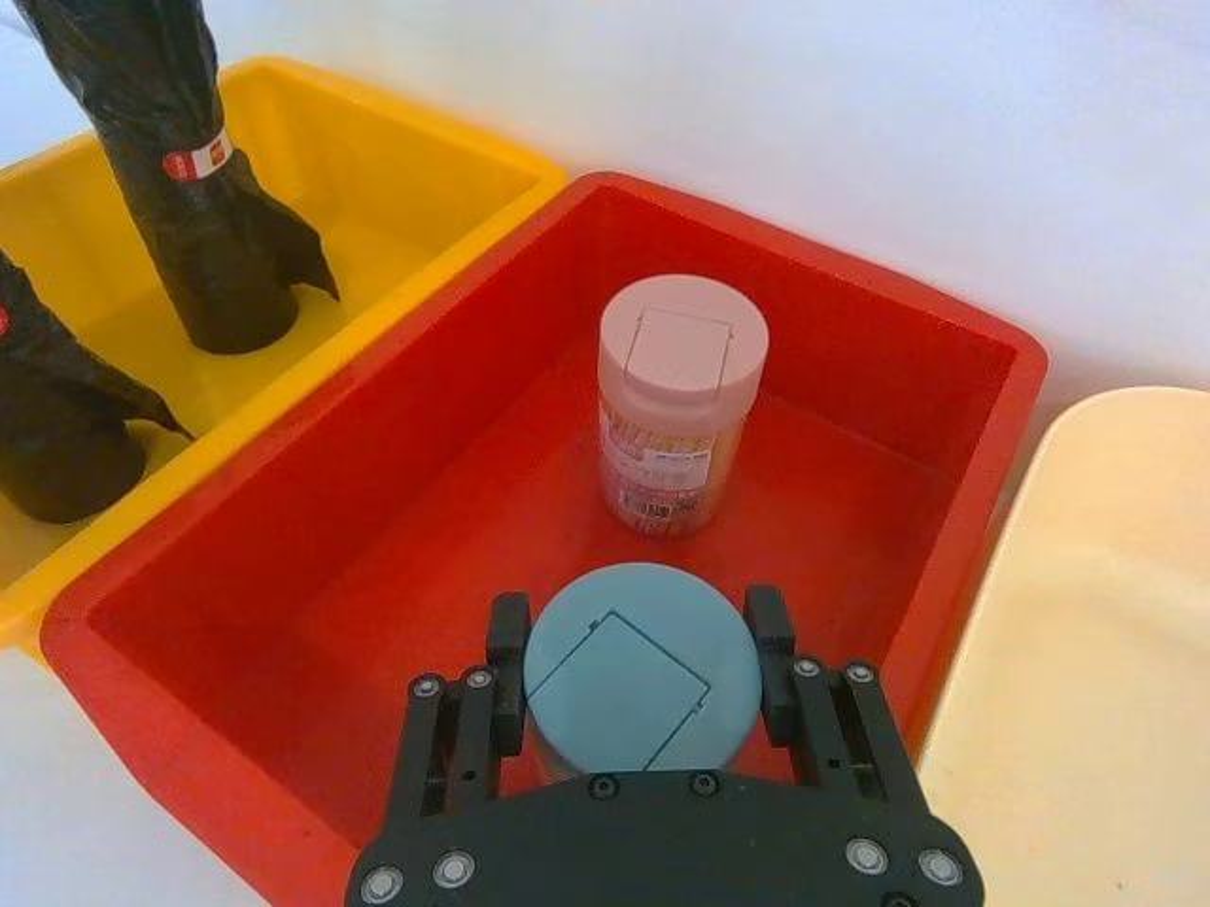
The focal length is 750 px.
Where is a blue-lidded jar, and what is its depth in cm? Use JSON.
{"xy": [624, 703], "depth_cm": 14.1}
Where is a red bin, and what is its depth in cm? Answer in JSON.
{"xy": [286, 548], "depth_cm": 22.1}
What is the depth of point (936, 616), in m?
0.175
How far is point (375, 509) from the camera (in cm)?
25.1
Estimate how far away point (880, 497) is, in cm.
27.7
